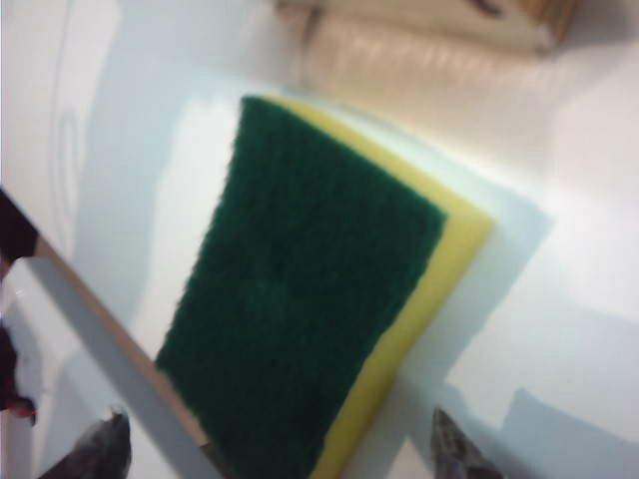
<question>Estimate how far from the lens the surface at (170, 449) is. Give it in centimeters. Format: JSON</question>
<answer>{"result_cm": 23.7}</answer>
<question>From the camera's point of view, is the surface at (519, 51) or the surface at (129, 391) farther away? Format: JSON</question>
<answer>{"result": "surface at (129, 391)"}</answer>
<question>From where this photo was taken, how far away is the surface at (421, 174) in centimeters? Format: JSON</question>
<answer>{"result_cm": 12.2}</answer>
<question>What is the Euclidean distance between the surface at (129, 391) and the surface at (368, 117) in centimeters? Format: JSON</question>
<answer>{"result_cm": 22.0}</answer>
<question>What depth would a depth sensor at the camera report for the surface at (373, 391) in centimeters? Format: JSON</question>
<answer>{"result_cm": 12.6}</answer>
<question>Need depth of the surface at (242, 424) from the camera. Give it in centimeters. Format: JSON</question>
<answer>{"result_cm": 13.6}</answer>
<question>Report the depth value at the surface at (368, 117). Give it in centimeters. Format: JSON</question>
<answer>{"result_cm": 13.2}</answer>
